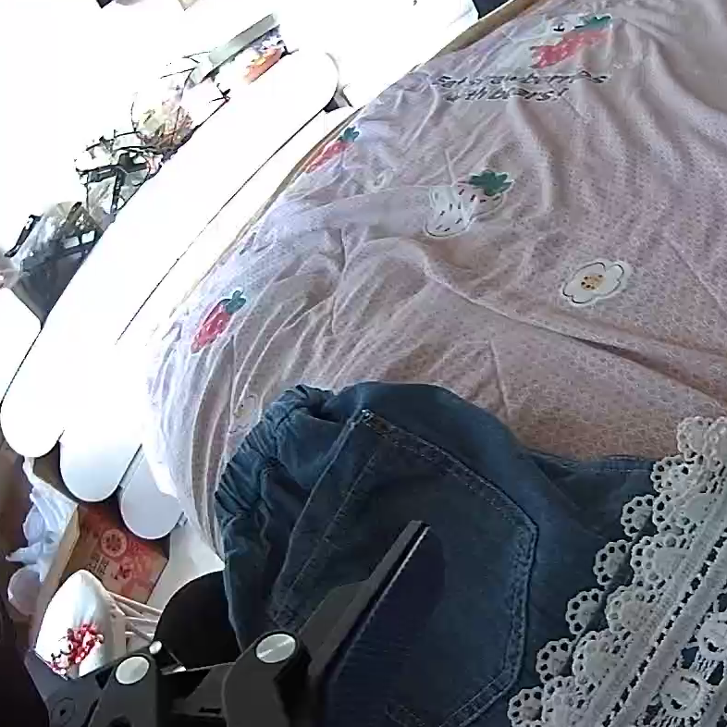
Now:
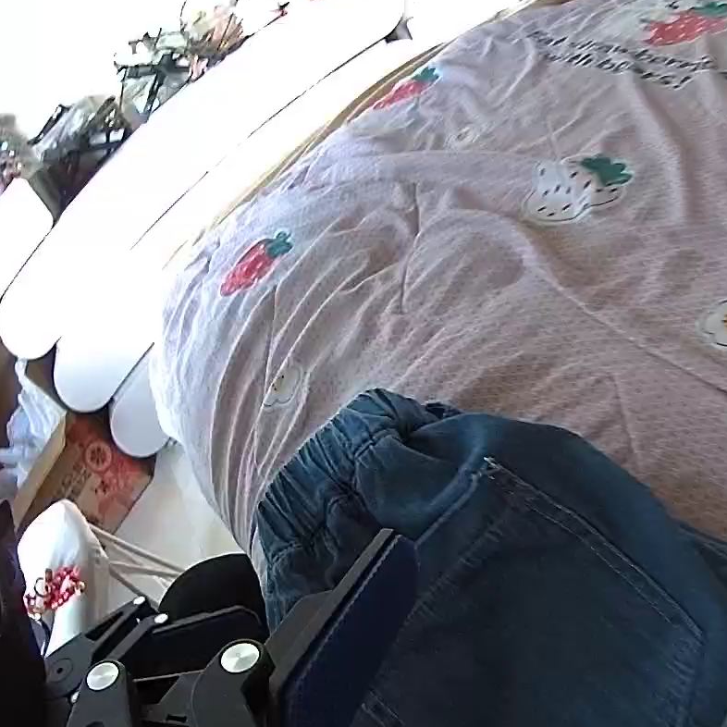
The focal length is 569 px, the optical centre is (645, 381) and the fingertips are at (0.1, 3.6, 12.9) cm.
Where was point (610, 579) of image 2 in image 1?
[470, 497]
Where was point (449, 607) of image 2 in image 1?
[345, 537]
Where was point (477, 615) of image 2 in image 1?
[369, 542]
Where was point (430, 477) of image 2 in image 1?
[328, 436]
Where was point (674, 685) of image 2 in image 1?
[518, 578]
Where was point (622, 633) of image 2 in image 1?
[481, 542]
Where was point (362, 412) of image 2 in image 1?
[283, 401]
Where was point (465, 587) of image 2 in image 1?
[357, 519]
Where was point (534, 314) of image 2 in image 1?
[430, 311]
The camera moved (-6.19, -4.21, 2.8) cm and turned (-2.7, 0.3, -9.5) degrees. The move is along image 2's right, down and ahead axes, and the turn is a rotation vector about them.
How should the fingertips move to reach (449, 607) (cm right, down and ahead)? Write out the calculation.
Same point in image 1: (345, 537)
Lens distortion: large, but it has little effect on this depth
Corrected for the turn = (345, 537) rotated by (2.7, -0.3, 9.5) degrees = (325, 458)
Parallax in y = 458 - 607 = -149 px
Pixels from centre = 458 - 381 = 77 px
Depth = (focal length × move down - pixels from centre × move ahead) / parallax = (569 × (-4.21) - 77 × 2.8) / (-149) = (-2395.49 - 215.6) / (-149) = -2611.09 / (-149) = 17.5 cm
Right of the camera ≈ -6.7 cm
Down from the camera ≈ 7.7 cm
From the fingertips = (right, down, depth) - fingertips = (-6.7, 7.7, 17.5) - (0.1, 3.6, 12.9) = (-6.8, 4.1, 4.6) cm
Would the fingertips close on that exact spot? no
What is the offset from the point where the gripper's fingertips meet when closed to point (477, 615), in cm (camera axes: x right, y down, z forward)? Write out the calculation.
Same point in image 1: (369, 542)
Lens distortion: large, but it has little effect on this depth
Corrected for the turn = (369, 542) rotated by (2.7, -0.3, 9.5) degrees = (348, 467)
Parallax in y = 467 - 615 = -148 px
Pixels from centre = 467 - 381 = 86 px
Depth = (focal length × move down - pixels from centre × move ahead) / parallax = (569 × (-4.21) - 86 × 2.8) / (-148) = (-2395.49 - 240.8) / (-148) = -2636.29 / (-148) = 17.8 cm
Right of the camera ≈ -5.8 cm
Down from the camera ≈ 8.1 cm
From the fingertips = (right, down, depth) - fingertips = (-5.8, 8.1, 17.8) - (0.1, 3.6, 12.9) = (-5.9, 4.5, 4.9) cm
Would the fingertips close on that exact spot? no
